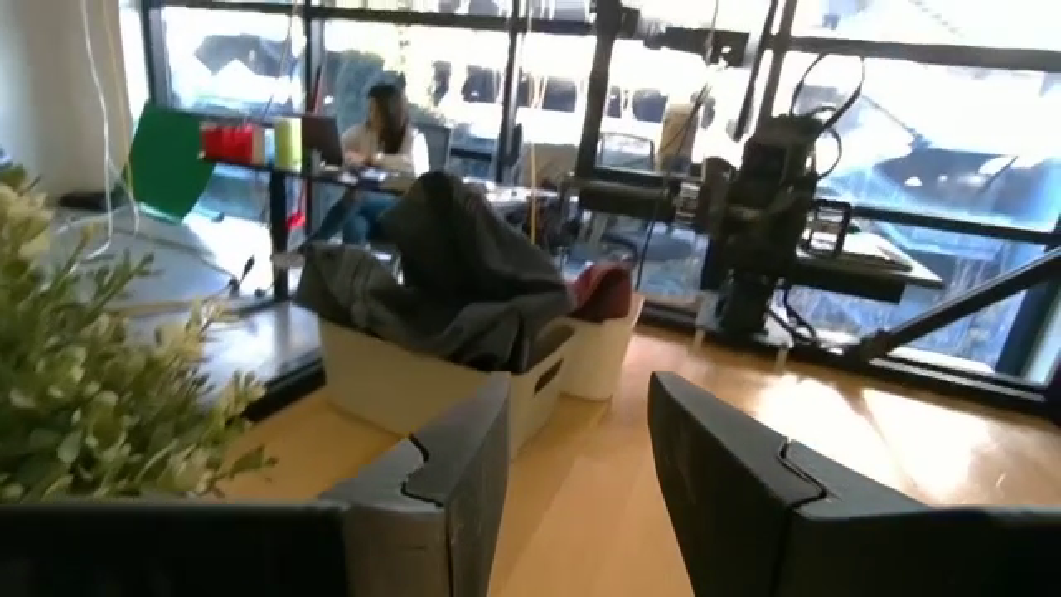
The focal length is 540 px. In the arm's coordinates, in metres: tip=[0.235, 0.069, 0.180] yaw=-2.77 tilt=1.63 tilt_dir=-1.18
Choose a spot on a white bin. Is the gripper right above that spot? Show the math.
White bin: pixel (395, 387)
Where the gripper would land: below the picture
Error right in the picture ≈ -0.098 m
Error up in the picture ≈ 0.269 m
Picture right, in the arm's axes = (cos(yaw), sin(yaw)) = (cos(-2.77), sin(-2.77)) = (-0.932, -0.363)
Picture up, in the arm's axes = (-sin(yaw), cos(yaw)) = (0.363, -0.932)
Move = error right * picture right + error up * picture up = -0.098 * (-0.932, -0.363) + 0.269 * (0.363, -0.932) = (0.189, -0.215) m
Target = tip + move = (0.235, 0.069) + (0.189, -0.215) = (0.424, -0.146) m
Distance to move = sqrt(0.189^2 + (-0.215)^2) = 0.286 m
Lined up (within 0.02 m)? 0.286 >= 0.02, so no
